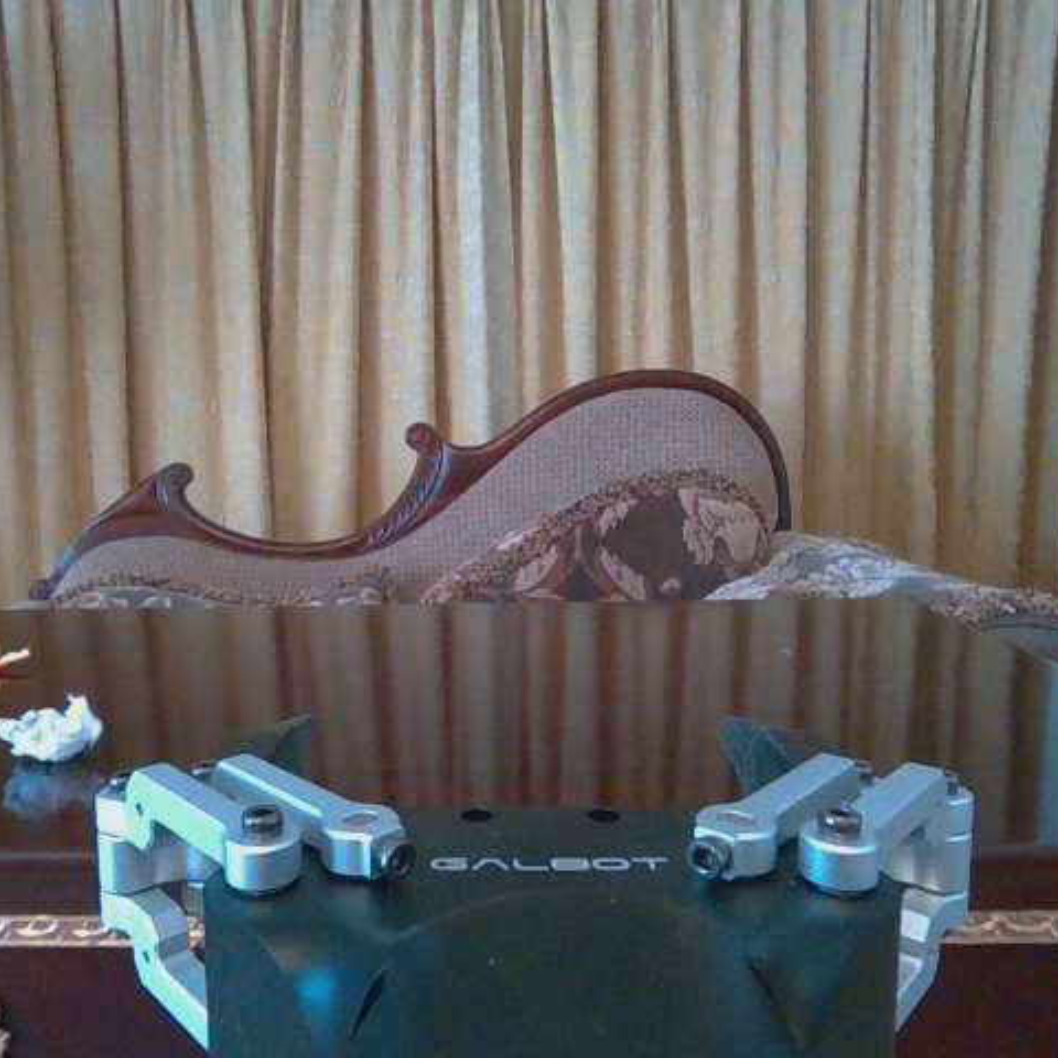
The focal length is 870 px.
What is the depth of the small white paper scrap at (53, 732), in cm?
39.6
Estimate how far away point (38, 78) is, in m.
2.344
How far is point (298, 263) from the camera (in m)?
2.432
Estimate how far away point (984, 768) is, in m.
0.393
